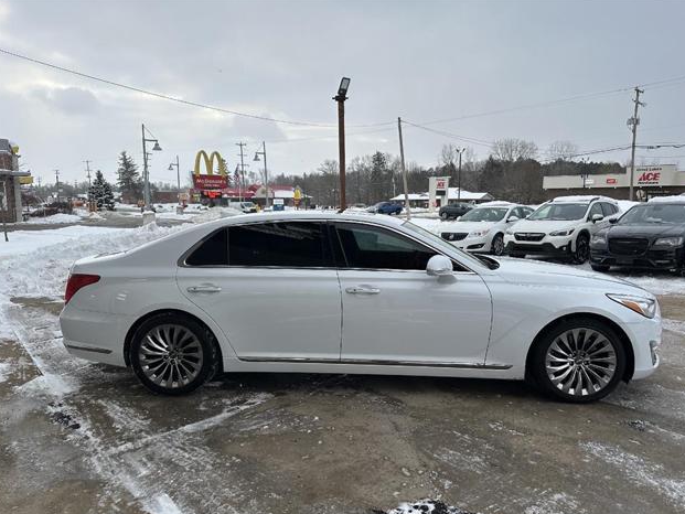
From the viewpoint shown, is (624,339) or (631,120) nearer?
(624,339)

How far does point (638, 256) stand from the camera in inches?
392

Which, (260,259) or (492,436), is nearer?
(492,436)

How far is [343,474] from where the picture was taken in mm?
3059

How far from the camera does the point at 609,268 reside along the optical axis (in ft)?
36.9

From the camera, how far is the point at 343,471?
3.09 meters

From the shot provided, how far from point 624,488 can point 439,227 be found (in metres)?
13.1

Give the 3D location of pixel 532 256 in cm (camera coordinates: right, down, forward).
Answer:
(518, -2, 1361)

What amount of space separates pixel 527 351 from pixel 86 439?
3366 mm

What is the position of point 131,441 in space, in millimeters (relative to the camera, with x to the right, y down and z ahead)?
(-1465, 1285, 3477)

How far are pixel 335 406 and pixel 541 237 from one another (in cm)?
993

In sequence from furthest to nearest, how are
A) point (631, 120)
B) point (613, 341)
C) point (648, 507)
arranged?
point (631, 120)
point (613, 341)
point (648, 507)

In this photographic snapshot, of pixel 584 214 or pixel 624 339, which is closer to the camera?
pixel 624 339

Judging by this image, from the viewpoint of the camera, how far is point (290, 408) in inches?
156

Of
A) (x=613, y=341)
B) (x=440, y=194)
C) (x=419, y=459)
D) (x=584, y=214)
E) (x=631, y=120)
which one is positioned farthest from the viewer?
(x=440, y=194)

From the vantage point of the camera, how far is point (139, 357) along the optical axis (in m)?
4.22

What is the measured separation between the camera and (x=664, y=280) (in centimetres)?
996

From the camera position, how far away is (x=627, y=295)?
159 inches

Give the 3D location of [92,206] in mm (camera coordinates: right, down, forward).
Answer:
(-35495, -7116, 71044)

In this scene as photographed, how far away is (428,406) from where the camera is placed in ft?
13.1

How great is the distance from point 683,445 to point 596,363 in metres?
0.79

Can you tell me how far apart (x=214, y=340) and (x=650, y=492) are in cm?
323

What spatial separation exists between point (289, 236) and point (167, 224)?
27536 millimetres
